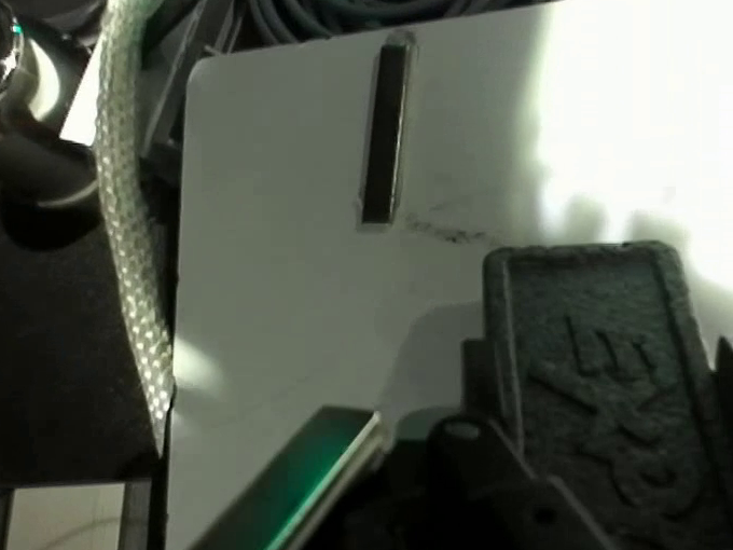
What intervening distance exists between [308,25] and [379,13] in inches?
1.13

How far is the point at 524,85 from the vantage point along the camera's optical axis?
0.835 ft

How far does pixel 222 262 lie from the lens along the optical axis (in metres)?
0.276

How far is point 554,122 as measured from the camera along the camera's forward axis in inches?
9.72

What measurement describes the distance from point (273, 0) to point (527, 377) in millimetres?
240

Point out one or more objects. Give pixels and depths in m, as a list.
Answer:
- braided sleeve [127, 190]: 0.298 m
- dark block [607, 384]: 0.138 m
- white panel [284, 275]: 0.266 m

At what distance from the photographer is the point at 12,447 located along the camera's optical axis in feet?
1.154

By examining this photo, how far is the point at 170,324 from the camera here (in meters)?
0.306

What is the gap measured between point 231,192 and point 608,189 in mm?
127

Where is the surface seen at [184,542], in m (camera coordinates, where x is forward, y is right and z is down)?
(0.255, -0.056, 0.084)

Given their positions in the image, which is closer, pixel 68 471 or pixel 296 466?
pixel 296 466

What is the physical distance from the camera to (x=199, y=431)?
0.861 feet

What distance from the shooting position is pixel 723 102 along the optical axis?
22.9cm

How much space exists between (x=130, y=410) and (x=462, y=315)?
0.528 ft

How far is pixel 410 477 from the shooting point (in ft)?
0.389

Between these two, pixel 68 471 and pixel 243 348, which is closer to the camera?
pixel 243 348

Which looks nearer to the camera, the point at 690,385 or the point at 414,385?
the point at 690,385

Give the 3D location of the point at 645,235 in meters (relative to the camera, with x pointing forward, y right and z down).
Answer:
(0.225, 0.082, -0.012)
